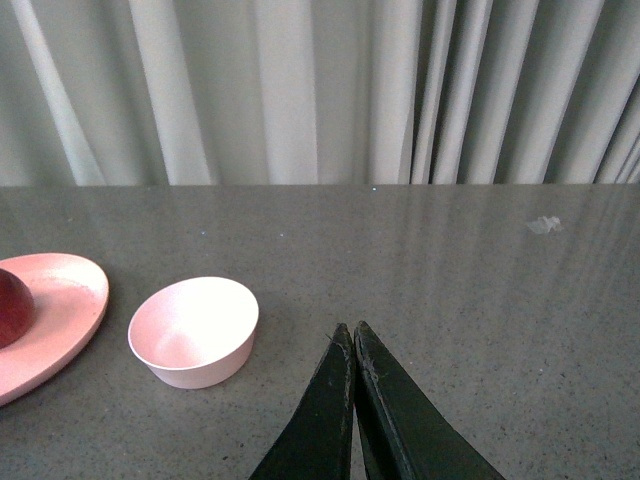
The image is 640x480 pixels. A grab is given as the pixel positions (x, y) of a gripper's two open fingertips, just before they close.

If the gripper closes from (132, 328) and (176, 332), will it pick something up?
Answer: Yes

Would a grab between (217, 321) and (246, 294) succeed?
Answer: Yes

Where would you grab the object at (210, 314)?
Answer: [[123, 336], [175, 341]]

